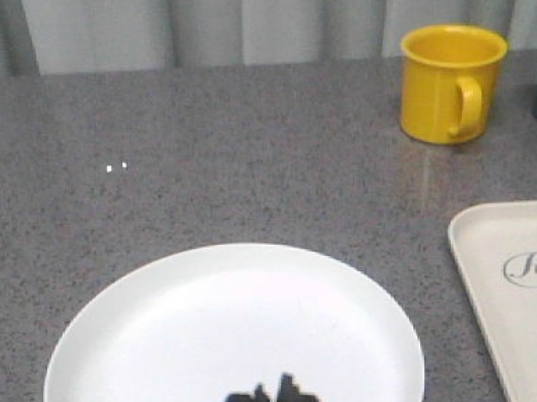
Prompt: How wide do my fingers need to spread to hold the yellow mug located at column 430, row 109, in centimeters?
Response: 6.5

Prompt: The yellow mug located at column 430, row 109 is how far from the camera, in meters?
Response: 0.509

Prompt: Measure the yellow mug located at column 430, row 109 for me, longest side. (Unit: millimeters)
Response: 91

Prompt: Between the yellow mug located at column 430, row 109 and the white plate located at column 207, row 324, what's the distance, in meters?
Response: 0.251

